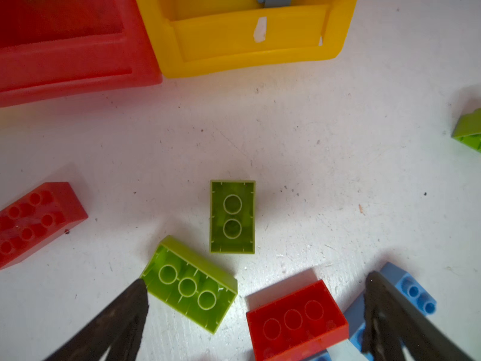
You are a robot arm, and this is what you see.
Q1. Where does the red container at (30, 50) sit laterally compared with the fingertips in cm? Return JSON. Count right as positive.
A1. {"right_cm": -11.6}

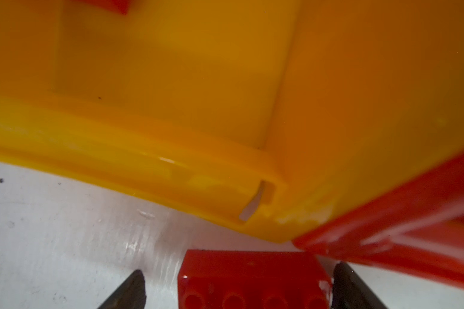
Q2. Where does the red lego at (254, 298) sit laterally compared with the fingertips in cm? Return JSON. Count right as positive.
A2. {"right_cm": 1.5}

